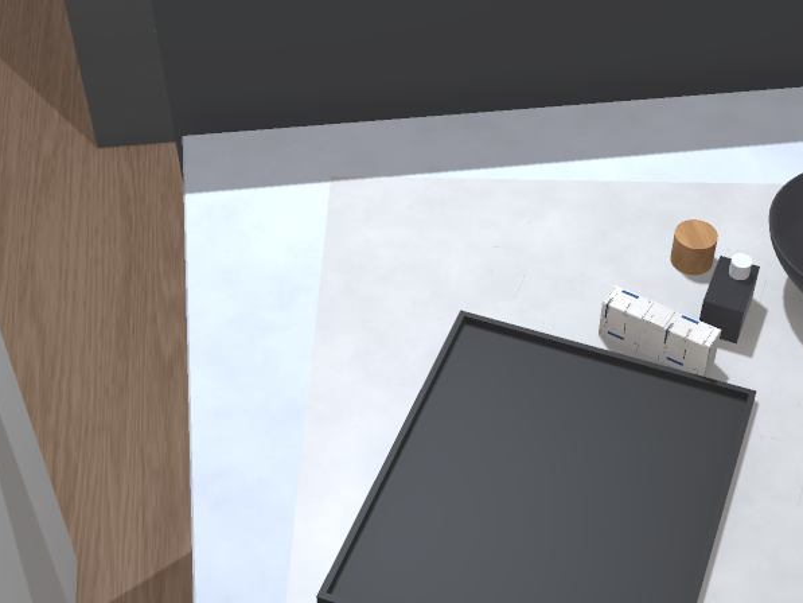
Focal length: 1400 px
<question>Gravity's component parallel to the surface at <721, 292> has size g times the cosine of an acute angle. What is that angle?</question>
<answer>90°</answer>
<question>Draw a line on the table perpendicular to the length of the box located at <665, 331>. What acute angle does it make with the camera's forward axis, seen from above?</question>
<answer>33°</answer>
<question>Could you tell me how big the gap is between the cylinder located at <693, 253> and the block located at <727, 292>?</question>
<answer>1.8 cm</answer>
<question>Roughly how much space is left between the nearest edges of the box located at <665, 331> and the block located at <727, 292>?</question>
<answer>2.4 cm</answer>
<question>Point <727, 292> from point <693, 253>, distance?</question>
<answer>6.6 cm</answer>
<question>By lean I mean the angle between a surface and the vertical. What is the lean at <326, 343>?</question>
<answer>90°</answer>
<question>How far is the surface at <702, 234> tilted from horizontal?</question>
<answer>0°</answer>
